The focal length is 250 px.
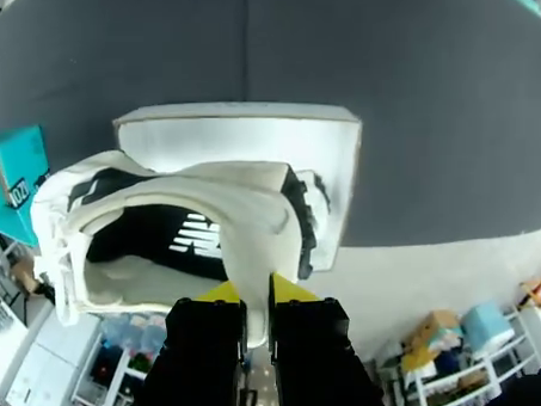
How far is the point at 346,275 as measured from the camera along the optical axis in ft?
5.787

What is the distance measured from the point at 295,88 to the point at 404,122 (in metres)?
0.215

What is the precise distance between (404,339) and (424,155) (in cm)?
284.0

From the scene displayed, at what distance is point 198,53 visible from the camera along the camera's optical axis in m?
0.360

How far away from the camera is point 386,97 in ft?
1.273

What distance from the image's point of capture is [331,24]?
1.077 ft

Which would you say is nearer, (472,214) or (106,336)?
(472,214)

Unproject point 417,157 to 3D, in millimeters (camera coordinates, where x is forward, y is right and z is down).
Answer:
(443, 299, -87)

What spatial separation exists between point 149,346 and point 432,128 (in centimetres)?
245.7

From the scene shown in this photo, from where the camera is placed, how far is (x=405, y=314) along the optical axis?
6.733 ft

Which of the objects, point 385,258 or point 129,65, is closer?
point 129,65

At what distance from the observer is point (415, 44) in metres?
0.331

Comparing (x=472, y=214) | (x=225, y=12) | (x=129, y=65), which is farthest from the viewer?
(x=472, y=214)

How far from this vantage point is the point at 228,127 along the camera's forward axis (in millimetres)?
347

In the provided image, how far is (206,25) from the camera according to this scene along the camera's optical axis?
0.334 meters

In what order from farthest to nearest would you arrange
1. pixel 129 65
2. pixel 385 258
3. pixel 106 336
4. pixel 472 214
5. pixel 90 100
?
1. pixel 106 336
2. pixel 385 258
3. pixel 472 214
4. pixel 90 100
5. pixel 129 65

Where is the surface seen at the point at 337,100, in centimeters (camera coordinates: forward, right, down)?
(39.8, 11.7, -17.3)

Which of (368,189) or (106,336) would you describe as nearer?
(368,189)

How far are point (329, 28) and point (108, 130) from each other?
1.549ft

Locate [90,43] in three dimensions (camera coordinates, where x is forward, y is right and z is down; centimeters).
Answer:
(33.3, -36.2, -31.3)

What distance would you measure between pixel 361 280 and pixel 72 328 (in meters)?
3.224

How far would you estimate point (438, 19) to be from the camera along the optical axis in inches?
11.63

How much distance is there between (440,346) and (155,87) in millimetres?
2859
